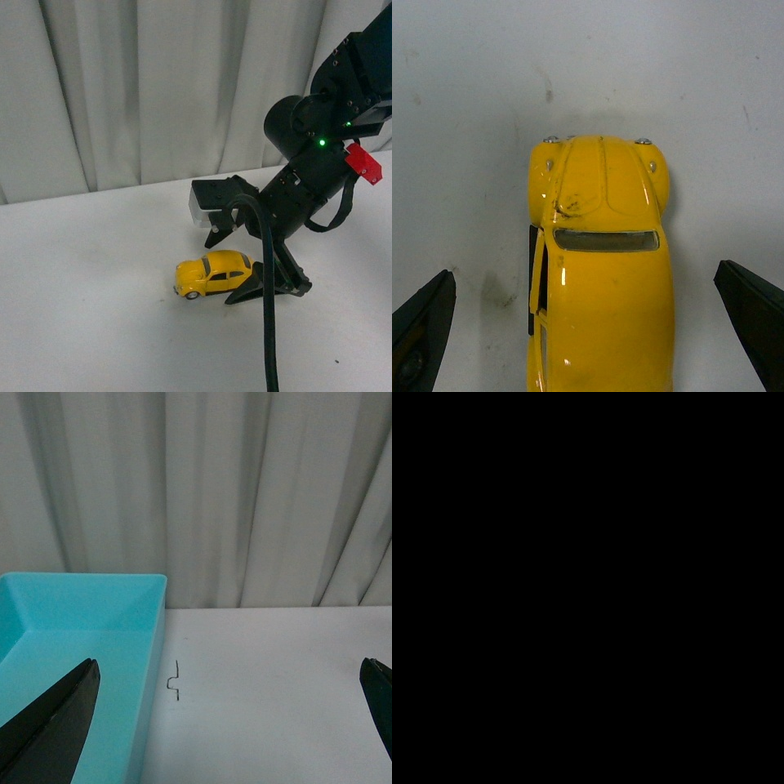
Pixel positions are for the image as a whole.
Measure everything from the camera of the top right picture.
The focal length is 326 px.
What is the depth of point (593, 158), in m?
0.101
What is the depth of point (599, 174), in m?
0.099
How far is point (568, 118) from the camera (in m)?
0.141
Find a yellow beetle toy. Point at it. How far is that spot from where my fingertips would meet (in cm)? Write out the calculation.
Where the fingertips would meet: pixel (571, 272), depth ≈ 10.0 cm
Yellow beetle toy: pixel (604, 278), depth ≈ 8.6 cm
Forward = object depth − fingertip depth = 8.6 − 10.0 = -1.4 cm
Right of the fingertips ≈ 0.8 cm
Down from the fingertips ≈ -0.2 cm
Straight-line distance = √(forward² + right² + down²) = √((-1.4)² + 0.8² + (-0.2)²) = 1.6 cm
